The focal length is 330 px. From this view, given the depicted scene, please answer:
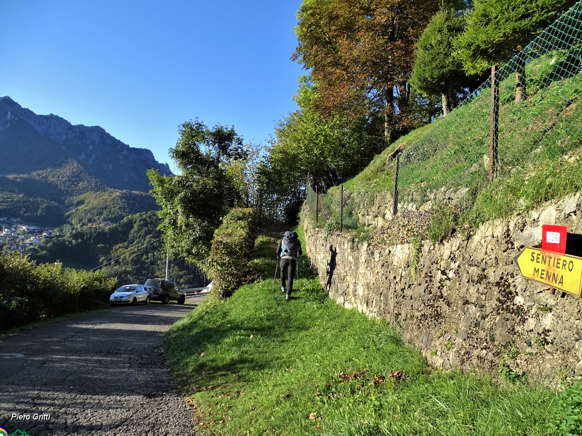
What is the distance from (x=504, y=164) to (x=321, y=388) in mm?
3708

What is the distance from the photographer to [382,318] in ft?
19.5

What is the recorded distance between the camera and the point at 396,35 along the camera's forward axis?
1775cm

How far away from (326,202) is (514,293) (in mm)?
8916

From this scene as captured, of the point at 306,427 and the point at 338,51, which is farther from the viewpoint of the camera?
the point at 338,51

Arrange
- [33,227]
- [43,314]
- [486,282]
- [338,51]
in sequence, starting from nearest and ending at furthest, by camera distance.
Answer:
[486,282]
[43,314]
[338,51]
[33,227]

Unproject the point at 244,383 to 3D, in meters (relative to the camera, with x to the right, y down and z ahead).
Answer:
(-0.79, 2.80, 5.58)

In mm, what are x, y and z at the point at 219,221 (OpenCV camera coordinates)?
(-4300, 221, 19946)

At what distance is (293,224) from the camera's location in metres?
23.6

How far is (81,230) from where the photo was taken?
67462 mm

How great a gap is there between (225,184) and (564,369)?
19.7 meters

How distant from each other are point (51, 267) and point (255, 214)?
10.5 metres

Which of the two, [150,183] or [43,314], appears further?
[150,183]

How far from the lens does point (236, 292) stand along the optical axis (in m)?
11.6

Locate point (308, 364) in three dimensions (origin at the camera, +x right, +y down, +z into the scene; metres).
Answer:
(0.29, 2.40, 5.41)

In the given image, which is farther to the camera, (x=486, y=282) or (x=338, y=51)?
(x=338, y=51)

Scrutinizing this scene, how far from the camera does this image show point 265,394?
4859mm

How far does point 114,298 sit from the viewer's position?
65.8 feet

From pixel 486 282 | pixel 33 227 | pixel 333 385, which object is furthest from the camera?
pixel 33 227

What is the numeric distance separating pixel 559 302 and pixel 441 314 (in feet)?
5.47

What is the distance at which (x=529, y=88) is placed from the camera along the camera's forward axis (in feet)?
14.1

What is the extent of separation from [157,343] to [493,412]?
8832mm

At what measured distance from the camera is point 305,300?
9193 mm
